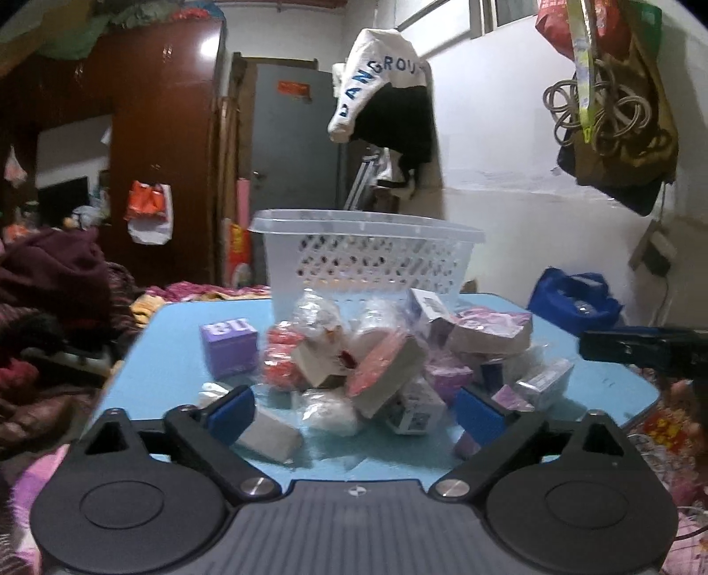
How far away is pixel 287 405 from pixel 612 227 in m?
0.86

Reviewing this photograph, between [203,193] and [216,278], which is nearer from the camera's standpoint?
[203,193]

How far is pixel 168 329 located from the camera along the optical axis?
0.36 metres

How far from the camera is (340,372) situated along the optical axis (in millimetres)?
244

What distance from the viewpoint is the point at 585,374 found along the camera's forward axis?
31.6 centimetres

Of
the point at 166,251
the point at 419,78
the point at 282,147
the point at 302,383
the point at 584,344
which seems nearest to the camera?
the point at 584,344

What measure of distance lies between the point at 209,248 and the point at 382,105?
5.319ft

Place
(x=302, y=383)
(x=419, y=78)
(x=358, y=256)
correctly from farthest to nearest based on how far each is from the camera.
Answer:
(x=419, y=78), (x=358, y=256), (x=302, y=383)

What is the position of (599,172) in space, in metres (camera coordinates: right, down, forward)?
(0.481, -0.280, 0.467)

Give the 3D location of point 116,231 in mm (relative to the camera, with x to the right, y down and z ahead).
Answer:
(-1729, -609, 1894)

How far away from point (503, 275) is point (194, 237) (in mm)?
2037

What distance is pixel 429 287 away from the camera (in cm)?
40.0

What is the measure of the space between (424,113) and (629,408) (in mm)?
1456

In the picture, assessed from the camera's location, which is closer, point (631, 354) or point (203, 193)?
point (631, 354)

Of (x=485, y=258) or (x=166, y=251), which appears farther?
(x=166, y=251)

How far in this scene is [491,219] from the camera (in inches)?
42.48

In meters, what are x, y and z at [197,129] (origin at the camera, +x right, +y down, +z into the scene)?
(-1.099, -1.304, 1.866)

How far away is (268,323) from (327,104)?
2687 millimetres

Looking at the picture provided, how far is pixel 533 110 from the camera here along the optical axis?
30.96 inches

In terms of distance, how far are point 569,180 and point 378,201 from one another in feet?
3.96

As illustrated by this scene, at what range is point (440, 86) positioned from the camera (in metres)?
1.20

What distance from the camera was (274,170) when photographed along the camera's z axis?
8.093ft

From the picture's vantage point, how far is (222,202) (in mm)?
2383
